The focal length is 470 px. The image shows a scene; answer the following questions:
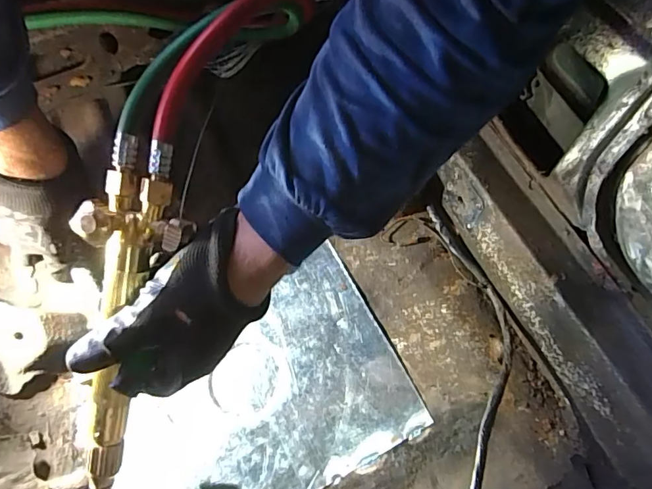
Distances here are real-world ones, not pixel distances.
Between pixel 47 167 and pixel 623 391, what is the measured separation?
20.66 inches

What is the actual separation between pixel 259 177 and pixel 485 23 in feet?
0.53

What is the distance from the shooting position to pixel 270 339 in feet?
1.71

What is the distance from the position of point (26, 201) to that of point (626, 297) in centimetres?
52.4

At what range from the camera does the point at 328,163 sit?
29.3cm

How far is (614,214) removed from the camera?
1.214ft

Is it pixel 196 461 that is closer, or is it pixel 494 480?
pixel 494 480

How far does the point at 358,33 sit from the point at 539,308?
293mm

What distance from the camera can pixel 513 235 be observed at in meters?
0.43

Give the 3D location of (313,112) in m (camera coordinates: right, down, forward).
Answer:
(-0.007, -0.082, 0.304)

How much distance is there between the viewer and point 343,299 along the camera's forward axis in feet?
1.73

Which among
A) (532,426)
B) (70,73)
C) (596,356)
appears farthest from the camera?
(70,73)

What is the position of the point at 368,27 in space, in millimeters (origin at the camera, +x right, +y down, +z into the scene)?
(26, -127, 285)

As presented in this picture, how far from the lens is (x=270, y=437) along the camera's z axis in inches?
18.64

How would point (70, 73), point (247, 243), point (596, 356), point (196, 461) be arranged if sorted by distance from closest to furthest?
point (247, 243)
point (596, 356)
point (196, 461)
point (70, 73)

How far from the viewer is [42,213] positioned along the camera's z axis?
1.436 feet

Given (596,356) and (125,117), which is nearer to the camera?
(125,117)

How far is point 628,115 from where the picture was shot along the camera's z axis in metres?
0.31

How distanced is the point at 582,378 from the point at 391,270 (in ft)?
0.71

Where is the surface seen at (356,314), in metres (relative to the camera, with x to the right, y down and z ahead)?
(0.035, 0.080, 0.520)

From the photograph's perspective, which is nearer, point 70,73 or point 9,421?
point 9,421

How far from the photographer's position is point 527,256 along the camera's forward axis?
419 millimetres

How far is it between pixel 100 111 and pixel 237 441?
0.41m
